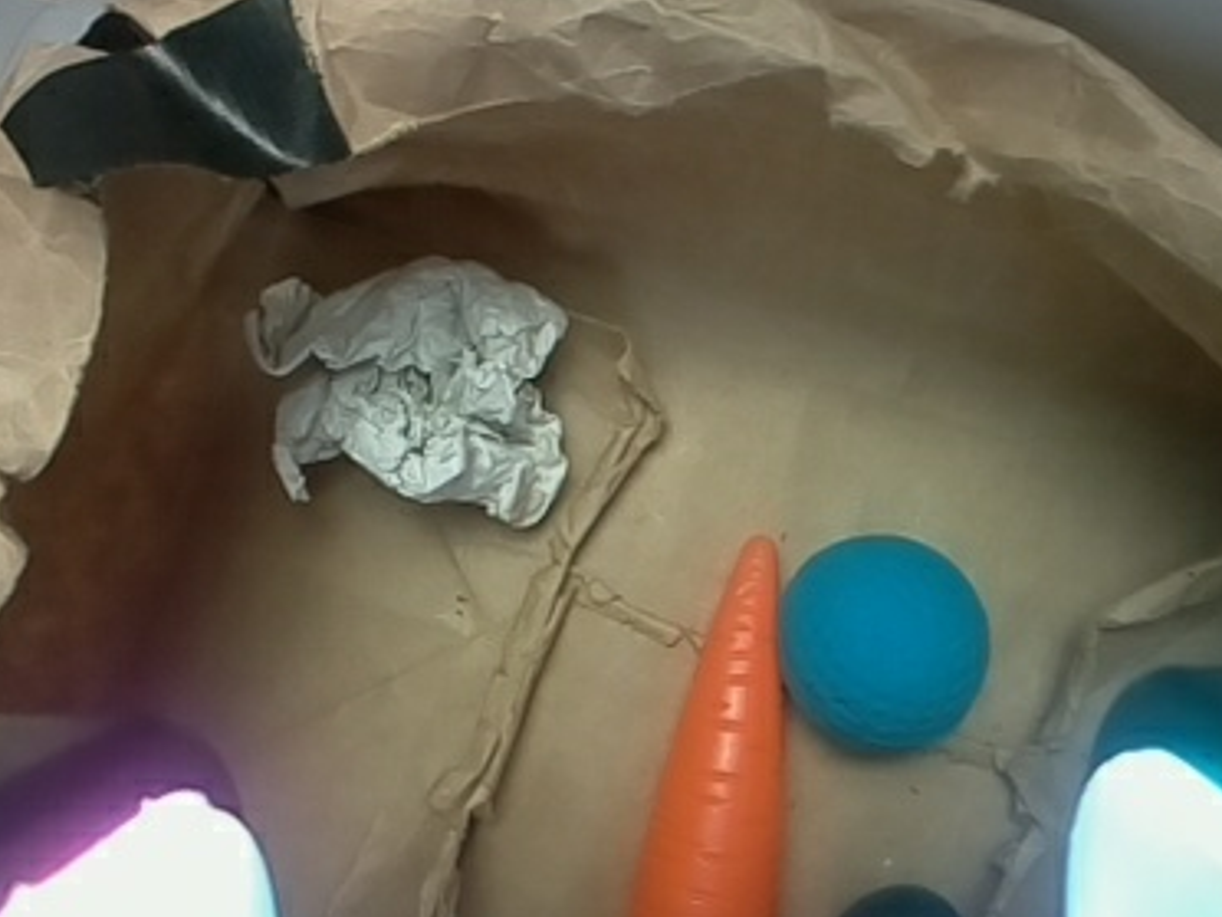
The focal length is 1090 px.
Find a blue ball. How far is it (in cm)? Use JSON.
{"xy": [882, 616], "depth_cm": 20.0}
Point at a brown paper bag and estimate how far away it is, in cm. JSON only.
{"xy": [927, 271], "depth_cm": 21.9}
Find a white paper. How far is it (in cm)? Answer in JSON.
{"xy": [431, 353], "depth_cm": 20.5}
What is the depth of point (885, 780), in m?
0.223
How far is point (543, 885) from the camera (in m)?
0.222
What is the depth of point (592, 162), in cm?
22.0
